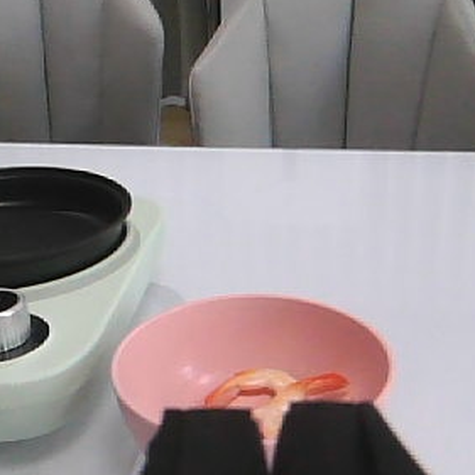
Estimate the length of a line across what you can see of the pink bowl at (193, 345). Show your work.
True size ≈ 13.3 cm
Edges: (113, 385), (377, 333)
Size in pixels = √((377 - 113)² + (385 - 333)²) = 269 px
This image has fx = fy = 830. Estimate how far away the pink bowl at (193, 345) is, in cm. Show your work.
Depth = focal length · true size / size in pixels = 830 · 13.3 / 269 = 41.0 cm
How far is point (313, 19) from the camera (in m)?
1.335
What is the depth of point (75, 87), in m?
1.794
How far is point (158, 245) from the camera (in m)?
0.546
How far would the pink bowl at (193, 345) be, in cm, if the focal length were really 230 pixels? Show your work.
Depth = focal length · true size / size in pixels = 230 · 13.3 / 269 = 11.4 cm
